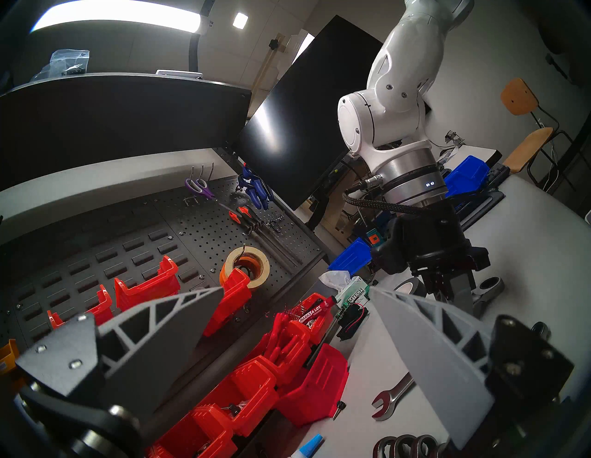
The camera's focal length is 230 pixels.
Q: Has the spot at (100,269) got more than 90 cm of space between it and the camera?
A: No.
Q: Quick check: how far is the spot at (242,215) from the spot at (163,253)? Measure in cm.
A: 30
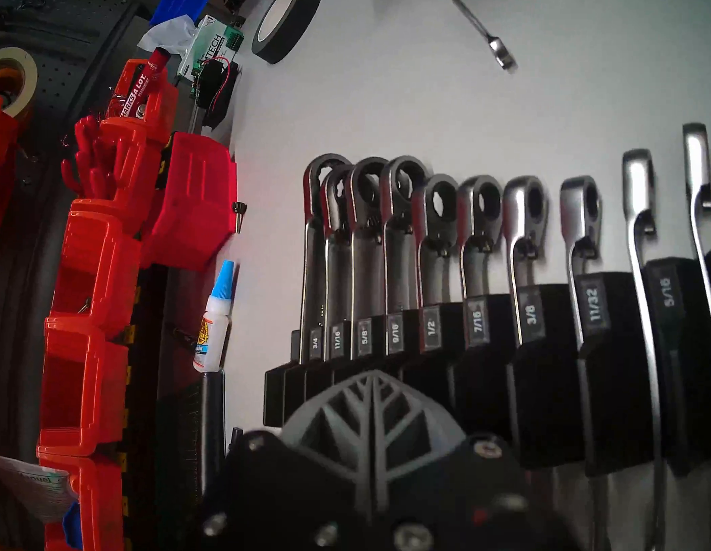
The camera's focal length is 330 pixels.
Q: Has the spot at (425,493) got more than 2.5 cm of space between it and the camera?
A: Yes.
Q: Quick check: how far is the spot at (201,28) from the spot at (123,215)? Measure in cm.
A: 43
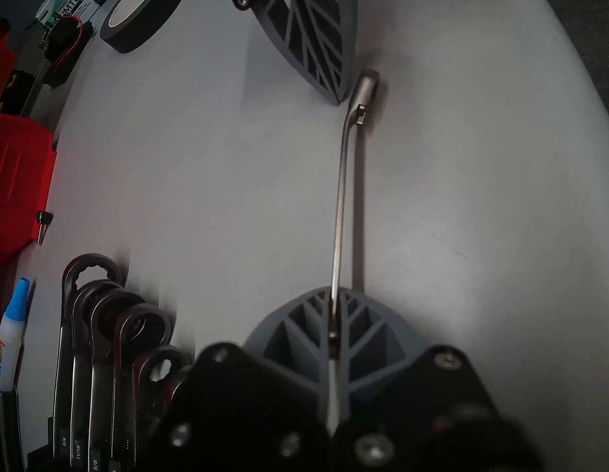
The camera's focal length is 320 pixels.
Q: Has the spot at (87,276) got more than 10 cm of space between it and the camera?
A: Yes.
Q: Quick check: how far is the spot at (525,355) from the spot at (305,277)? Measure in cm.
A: 9
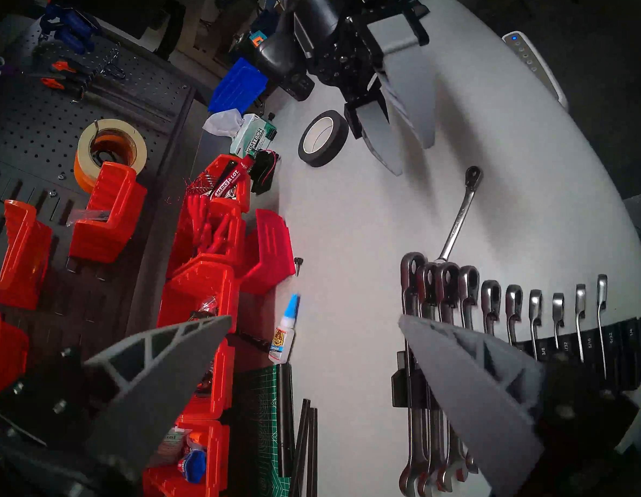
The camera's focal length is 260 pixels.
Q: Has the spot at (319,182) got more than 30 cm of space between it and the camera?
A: Yes.
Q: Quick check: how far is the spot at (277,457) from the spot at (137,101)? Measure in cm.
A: 78
